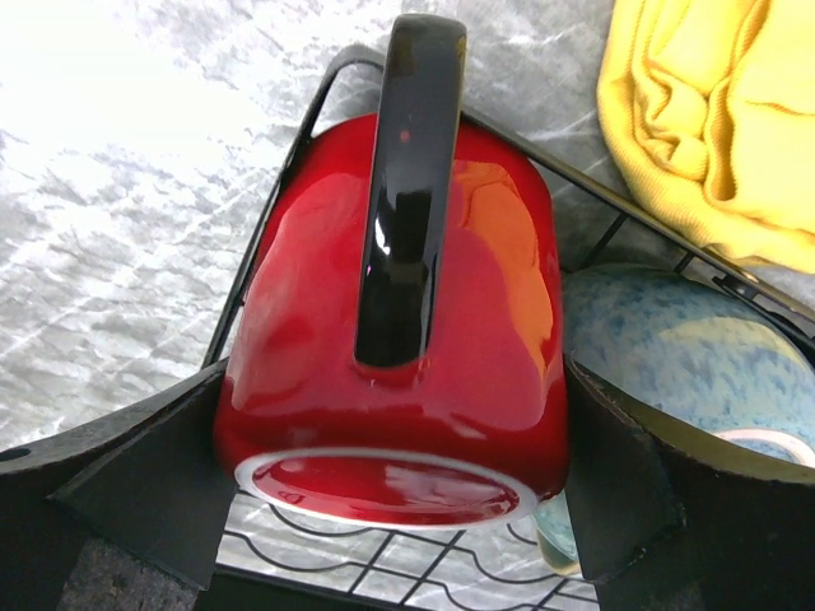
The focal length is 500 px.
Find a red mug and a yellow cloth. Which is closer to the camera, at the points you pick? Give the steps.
Red mug: pixel (395, 393), depth ~ 9.1 cm
Yellow cloth: pixel (706, 88), depth ~ 16.6 cm
Compare the depths: 9.1 < 16.6
Closer to the camera: red mug
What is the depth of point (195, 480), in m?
0.105
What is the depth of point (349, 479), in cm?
11.3
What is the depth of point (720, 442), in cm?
8.3
